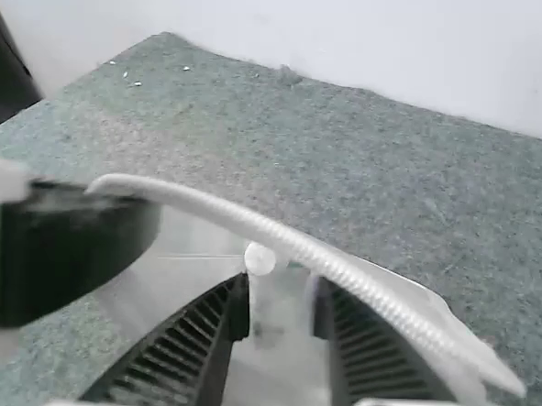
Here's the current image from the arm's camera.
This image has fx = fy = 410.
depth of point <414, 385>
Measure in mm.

83 mm

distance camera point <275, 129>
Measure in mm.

426 mm

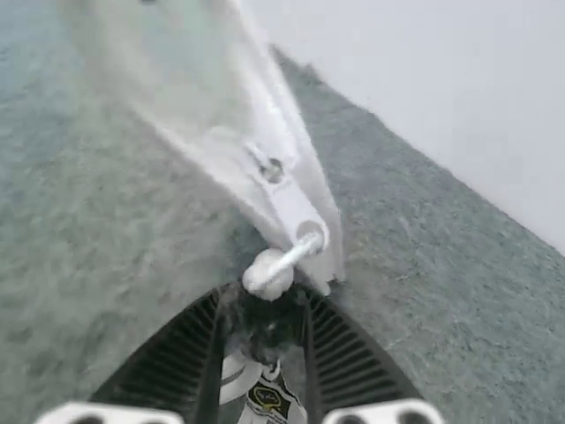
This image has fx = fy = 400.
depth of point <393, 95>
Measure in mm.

433 mm

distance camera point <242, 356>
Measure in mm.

122 mm

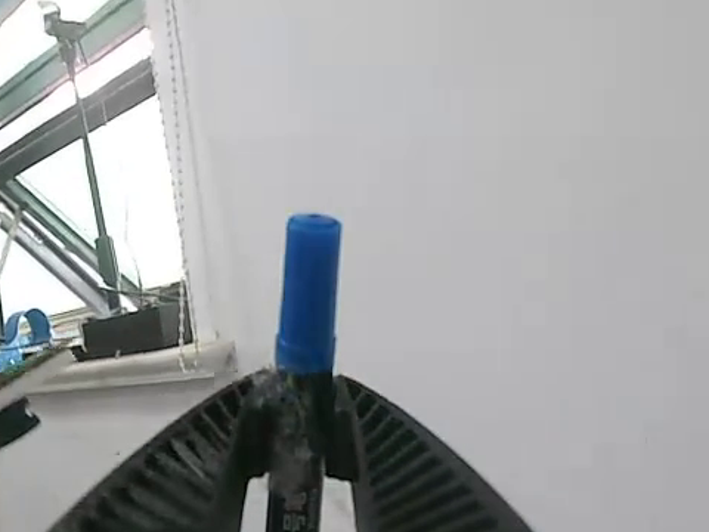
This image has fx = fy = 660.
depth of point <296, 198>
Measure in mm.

570 mm

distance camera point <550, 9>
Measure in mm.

422 mm

